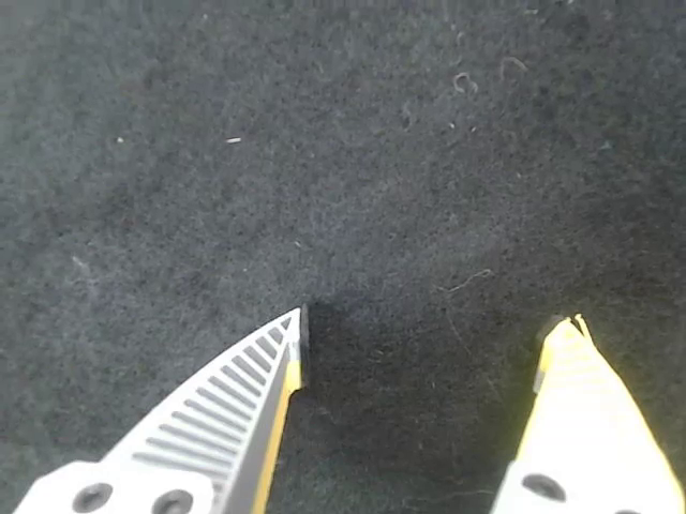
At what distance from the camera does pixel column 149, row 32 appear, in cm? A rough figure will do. 11 centimeters.
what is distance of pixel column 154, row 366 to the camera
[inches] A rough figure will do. 5 inches.
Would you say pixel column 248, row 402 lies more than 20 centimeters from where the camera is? No.
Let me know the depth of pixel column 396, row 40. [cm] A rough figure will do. 11 centimeters.
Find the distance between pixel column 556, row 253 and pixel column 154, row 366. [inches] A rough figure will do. 4 inches.
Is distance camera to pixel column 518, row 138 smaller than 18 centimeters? Yes.
